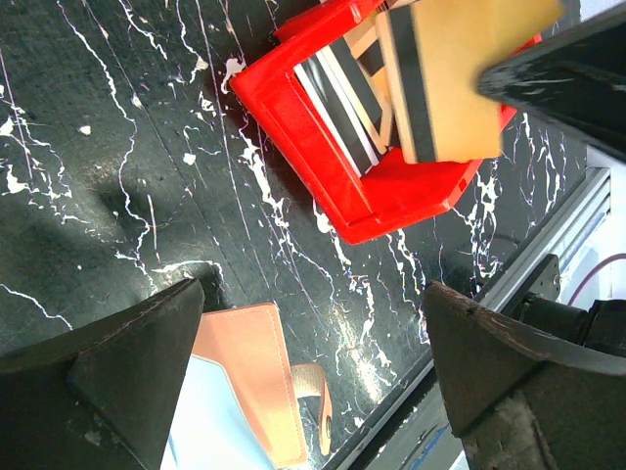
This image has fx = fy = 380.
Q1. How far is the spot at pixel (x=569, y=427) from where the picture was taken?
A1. 6.4 cm

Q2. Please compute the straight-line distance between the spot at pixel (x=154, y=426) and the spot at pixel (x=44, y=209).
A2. 11.6 cm

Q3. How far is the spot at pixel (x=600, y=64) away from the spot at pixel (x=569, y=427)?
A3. 15.3 cm

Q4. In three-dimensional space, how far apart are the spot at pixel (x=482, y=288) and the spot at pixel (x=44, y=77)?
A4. 40.7 cm

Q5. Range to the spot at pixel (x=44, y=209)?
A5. 16.7 cm

